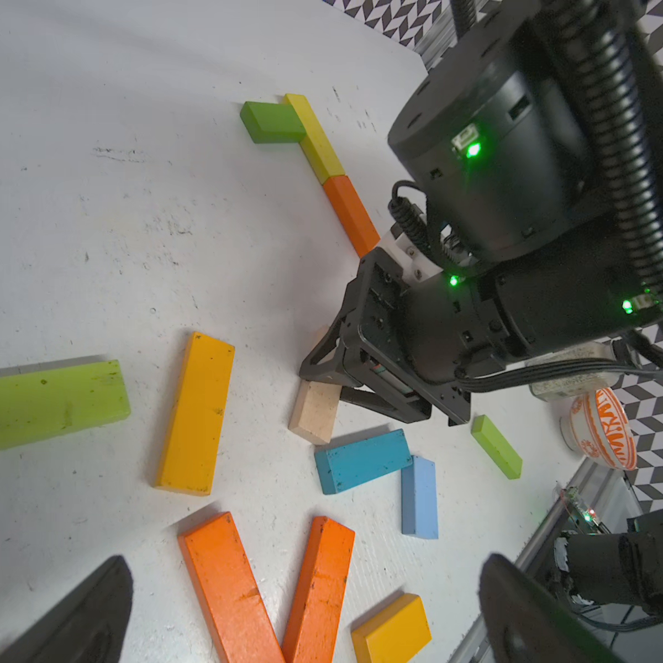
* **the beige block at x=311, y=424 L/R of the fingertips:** right
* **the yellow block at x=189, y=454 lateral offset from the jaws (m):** 0.055 to the left
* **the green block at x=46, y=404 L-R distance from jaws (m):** 0.117 to the left
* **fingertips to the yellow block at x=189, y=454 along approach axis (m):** 0.101
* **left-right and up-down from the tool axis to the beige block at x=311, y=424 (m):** 0.019 to the right, 0.079 down
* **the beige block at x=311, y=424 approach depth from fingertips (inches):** 6.2
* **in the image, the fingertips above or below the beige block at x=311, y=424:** below
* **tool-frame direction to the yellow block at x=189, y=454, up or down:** down
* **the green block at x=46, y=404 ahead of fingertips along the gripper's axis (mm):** 87
